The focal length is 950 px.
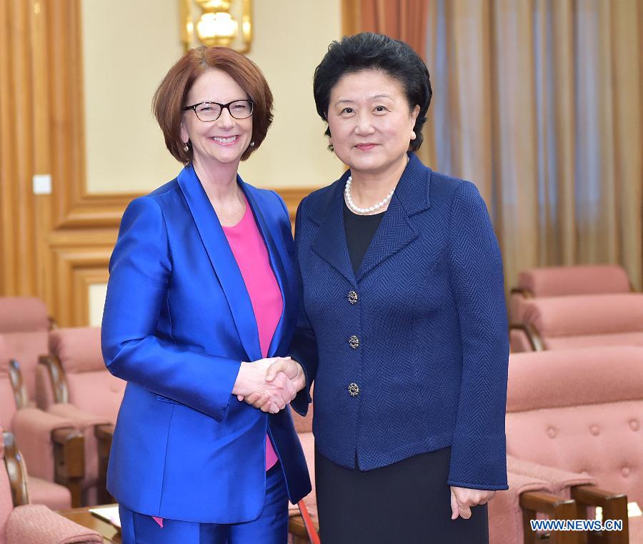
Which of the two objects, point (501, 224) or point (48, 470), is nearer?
point (48, 470)

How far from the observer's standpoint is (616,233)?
7.41 metres

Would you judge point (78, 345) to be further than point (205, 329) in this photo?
Yes

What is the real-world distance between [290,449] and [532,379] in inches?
66.2

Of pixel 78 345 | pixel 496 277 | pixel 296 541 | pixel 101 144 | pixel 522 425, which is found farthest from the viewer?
pixel 101 144

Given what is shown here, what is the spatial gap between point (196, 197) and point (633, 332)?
4.16 m

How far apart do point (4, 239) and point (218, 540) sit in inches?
177

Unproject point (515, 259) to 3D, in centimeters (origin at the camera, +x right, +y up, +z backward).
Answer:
(147, 9, -724)

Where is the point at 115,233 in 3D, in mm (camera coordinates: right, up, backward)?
(-1334, 250, -6176)

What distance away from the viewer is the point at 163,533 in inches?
75.7

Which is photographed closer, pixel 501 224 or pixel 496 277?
pixel 496 277

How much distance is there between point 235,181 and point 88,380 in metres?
2.80

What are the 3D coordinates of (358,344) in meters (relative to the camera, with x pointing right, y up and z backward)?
(0.07, -0.14, -1.89)

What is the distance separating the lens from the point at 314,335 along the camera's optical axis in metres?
2.08

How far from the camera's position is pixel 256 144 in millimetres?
2203

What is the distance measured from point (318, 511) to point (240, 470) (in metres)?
0.19

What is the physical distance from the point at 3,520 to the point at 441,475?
144cm

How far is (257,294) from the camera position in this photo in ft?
6.64

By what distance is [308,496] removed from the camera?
327cm

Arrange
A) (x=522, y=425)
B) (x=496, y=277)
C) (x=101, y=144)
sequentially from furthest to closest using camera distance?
(x=101, y=144) > (x=522, y=425) > (x=496, y=277)

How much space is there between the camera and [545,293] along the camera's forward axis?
20.4 ft

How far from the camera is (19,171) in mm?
6023

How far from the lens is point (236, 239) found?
6.77 ft
